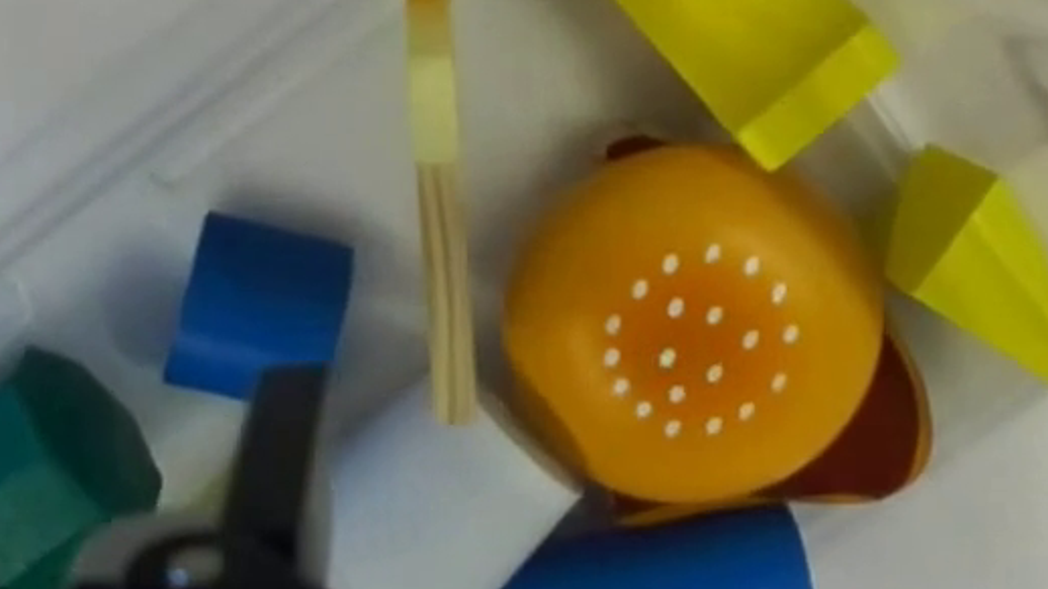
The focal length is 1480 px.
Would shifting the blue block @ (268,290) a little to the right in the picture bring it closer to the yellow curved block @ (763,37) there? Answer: yes
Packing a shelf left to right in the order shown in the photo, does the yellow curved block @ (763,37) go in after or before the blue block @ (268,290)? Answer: after
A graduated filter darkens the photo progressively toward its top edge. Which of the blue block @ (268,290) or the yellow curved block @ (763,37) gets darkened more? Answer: the yellow curved block
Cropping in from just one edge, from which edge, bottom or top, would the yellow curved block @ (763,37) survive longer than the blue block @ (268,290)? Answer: bottom
